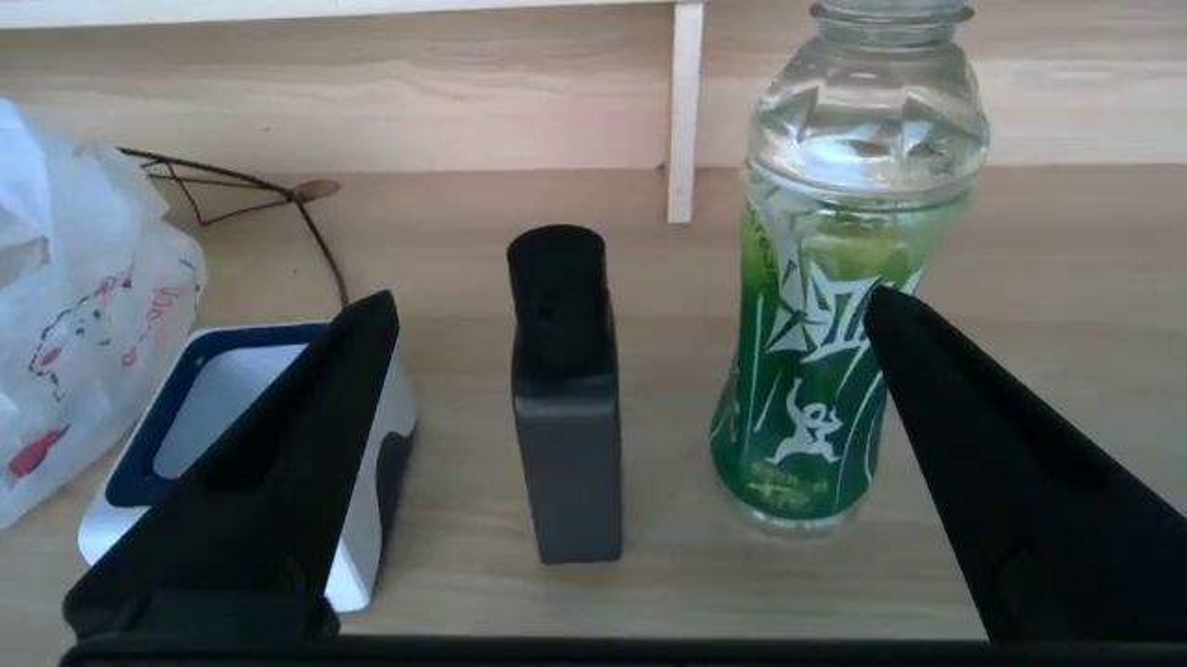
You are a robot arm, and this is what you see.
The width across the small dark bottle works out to 3.3 centimeters.
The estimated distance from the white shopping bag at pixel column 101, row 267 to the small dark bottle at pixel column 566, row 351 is 30.9 centimeters.
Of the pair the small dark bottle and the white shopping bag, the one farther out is the white shopping bag.
